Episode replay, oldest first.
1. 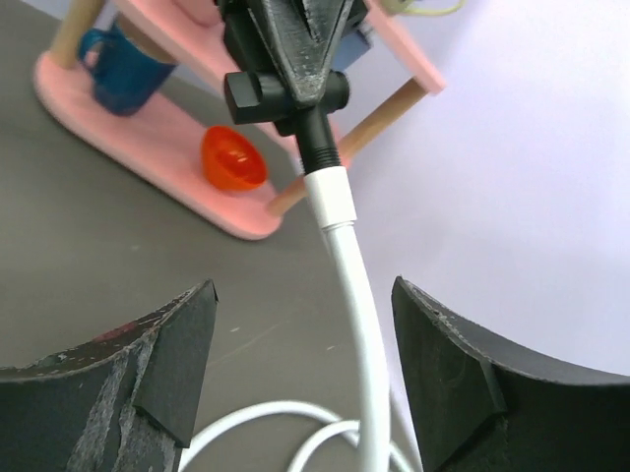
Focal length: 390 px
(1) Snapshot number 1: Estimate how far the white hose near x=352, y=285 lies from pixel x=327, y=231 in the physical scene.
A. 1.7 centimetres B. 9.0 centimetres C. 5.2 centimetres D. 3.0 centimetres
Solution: D. 3.0 centimetres
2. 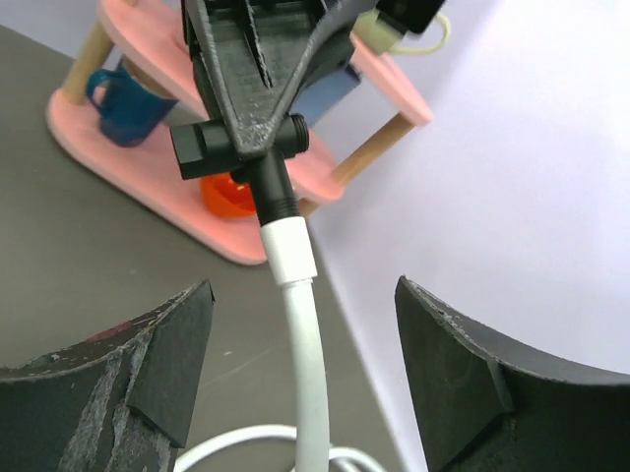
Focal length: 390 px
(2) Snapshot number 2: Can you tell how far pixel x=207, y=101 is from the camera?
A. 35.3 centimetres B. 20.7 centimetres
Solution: B. 20.7 centimetres
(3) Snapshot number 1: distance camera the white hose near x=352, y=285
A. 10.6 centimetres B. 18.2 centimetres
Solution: B. 18.2 centimetres
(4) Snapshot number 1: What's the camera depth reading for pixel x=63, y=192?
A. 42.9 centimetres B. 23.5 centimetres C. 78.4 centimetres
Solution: A. 42.9 centimetres
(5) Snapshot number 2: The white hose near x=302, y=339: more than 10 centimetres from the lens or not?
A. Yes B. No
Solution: A. Yes
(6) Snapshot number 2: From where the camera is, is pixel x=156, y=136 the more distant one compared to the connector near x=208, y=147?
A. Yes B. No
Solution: A. Yes
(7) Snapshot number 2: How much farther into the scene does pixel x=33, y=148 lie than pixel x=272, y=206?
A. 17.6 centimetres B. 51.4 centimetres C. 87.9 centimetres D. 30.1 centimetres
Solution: D. 30.1 centimetres
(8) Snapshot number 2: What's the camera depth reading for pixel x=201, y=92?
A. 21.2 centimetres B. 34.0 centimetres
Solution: A. 21.2 centimetres
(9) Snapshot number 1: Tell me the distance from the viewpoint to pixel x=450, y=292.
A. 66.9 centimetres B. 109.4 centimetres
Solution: A. 66.9 centimetres
